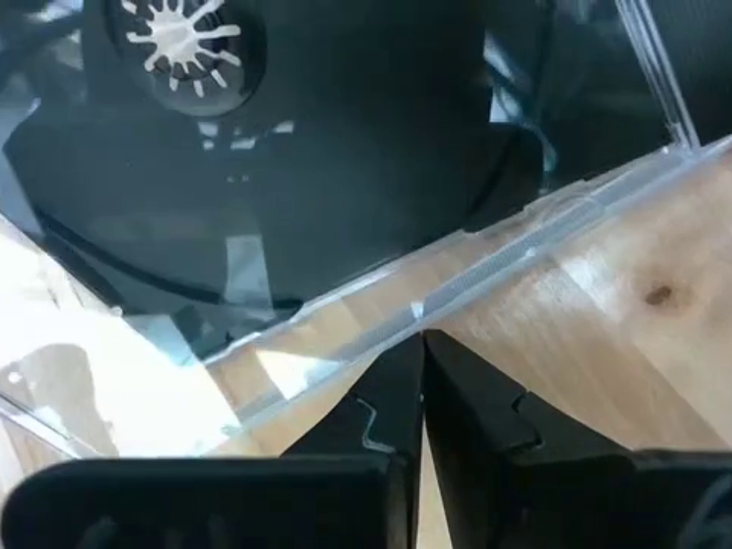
Operator: Which of the spot at (173, 159) and the spot at (407, 145) is at the front, depth-wise? Answer in a sentence.
Robot: Between the spot at (173, 159) and the spot at (407, 145), the one that comes first in depth is the spot at (407, 145).
Operator: Which of the spot at (481, 51) and the spot at (75, 197) is at the front, depth-wise? Answer in a sentence.
Robot: Between the spot at (481, 51) and the spot at (75, 197), the one that comes first in depth is the spot at (481, 51).
Operator: Which of the spot at (464, 28) and the spot at (147, 191) is at the front, depth-wise? Answer in a sentence.
Robot: Between the spot at (464, 28) and the spot at (147, 191), the one that comes first in depth is the spot at (464, 28).
Operator: So how far away from us is the spot at (507, 141) in this picture? Answer in a sentence.
Robot: The camera sees the spot at (507, 141) at a depth of 0.081 meters.
